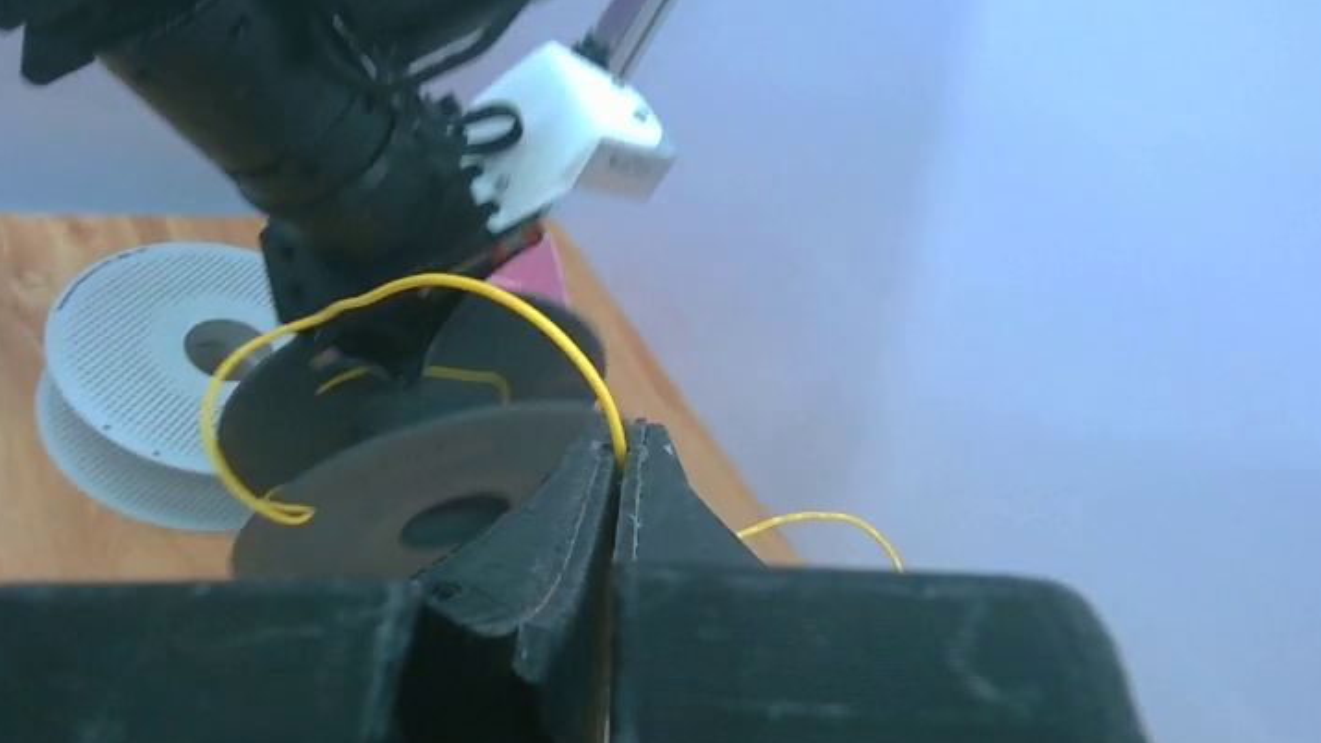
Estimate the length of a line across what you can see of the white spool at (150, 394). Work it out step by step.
Physical span: about 18.6 cm
Edges: (133, 516), (172, 243)
Apparent span = sqrt((172 - 133)^2 + (516 - 243)^2) = 276 px
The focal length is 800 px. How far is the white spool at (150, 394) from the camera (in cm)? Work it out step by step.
Distance from the camera = focal length * physical span / apparent span = 800 * 18.6 / 276 = 53.9 cm
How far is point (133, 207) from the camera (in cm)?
66.3
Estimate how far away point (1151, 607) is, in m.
0.589
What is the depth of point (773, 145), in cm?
76.4
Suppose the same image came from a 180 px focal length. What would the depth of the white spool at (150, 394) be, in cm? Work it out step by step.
Distance from the camera = focal length * physical span / apparent span = 180 * 18.6 / 276 = 12.1 cm
